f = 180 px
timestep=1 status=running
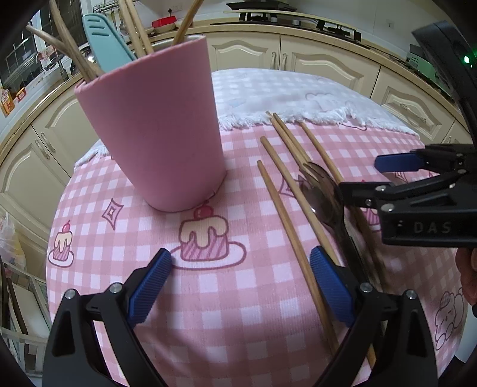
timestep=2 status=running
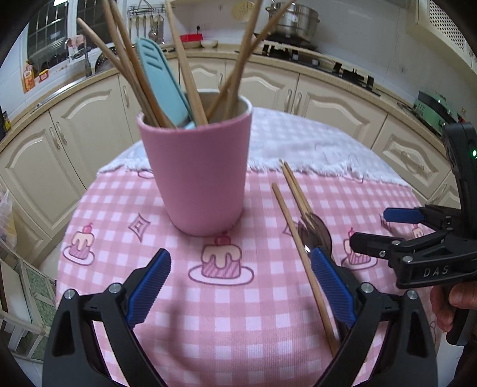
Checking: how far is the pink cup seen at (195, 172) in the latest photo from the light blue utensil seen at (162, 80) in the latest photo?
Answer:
Roughly 8.8 cm
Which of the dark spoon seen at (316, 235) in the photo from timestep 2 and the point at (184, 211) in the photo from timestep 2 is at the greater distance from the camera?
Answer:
The dark spoon seen at (316, 235) in the photo from timestep 2
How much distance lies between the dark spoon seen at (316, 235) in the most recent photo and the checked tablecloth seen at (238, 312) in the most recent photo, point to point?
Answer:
Roughly 10.4 cm
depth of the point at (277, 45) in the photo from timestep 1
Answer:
Roughly 54.7 cm
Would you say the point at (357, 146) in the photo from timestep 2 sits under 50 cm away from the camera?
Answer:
Yes
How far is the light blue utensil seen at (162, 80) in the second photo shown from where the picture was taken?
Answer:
Roughly 11.6 cm
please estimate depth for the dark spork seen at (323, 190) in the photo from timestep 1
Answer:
Roughly 12.6 cm
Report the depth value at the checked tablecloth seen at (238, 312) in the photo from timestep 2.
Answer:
Roughly 12.6 cm
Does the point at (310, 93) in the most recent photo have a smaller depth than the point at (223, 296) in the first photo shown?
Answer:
No
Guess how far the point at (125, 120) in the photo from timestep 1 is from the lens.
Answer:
Roughly 6.6 cm
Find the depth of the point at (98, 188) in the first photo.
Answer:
Roughly 15.2 cm
